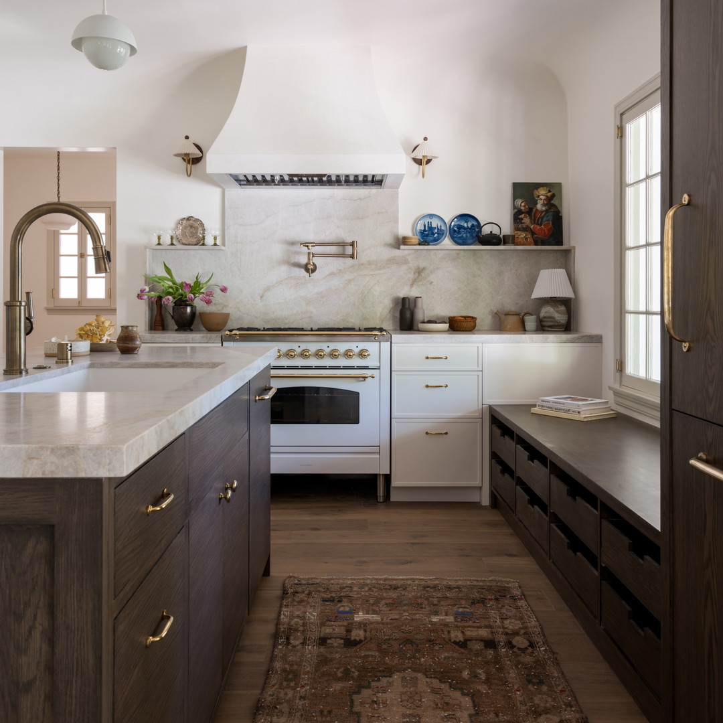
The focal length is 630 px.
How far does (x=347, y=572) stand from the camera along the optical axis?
103 inches

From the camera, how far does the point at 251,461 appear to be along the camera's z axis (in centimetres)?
201

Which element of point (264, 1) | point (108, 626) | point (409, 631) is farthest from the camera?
point (264, 1)

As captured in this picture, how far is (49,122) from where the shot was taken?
13.5 feet

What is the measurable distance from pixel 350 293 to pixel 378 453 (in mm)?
1151

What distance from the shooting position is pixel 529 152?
414cm

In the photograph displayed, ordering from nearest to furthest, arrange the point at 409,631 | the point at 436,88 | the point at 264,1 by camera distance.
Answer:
the point at 409,631
the point at 264,1
the point at 436,88

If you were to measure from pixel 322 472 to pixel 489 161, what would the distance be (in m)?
2.29

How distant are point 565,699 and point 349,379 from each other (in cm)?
212

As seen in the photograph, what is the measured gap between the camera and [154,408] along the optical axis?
1053mm

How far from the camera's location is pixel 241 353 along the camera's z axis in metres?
2.22

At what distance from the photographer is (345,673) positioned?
1866mm

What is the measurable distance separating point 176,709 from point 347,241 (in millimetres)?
3347

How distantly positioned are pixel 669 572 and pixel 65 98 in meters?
4.37

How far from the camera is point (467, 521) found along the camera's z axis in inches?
131

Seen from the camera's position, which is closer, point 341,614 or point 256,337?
point 341,614

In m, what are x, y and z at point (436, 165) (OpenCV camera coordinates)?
(0.49, -1.29, 4.15)

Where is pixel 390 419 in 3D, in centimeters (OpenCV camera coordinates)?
(17, 33, 361)

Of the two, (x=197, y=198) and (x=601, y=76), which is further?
(x=197, y=198)

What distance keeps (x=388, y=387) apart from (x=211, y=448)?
223 centimetres

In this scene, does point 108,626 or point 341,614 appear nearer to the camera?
point 108,626

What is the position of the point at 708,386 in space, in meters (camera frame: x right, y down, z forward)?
(0.63, 0.05, 1.14)

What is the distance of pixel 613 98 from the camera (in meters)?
3.34
